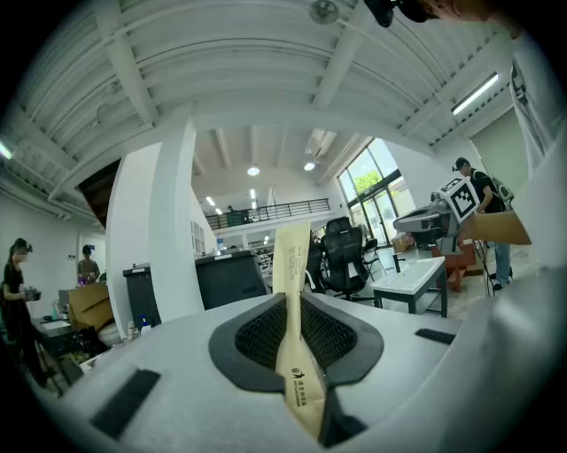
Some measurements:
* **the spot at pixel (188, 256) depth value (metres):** 0.8
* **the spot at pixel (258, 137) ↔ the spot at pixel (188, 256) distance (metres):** 5.4
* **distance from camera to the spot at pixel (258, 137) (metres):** 4.7
